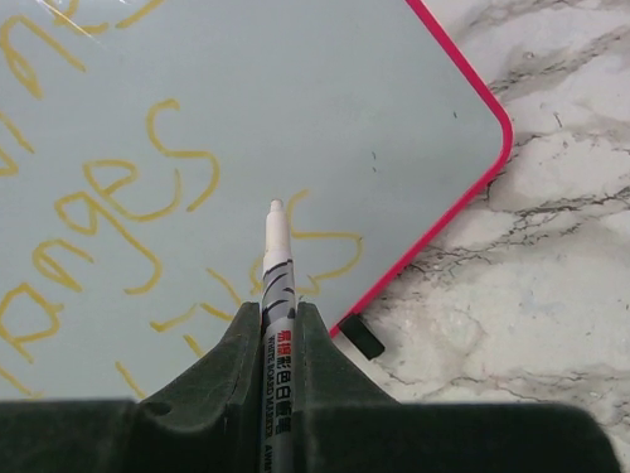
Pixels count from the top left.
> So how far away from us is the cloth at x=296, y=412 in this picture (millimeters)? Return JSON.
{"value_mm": null}
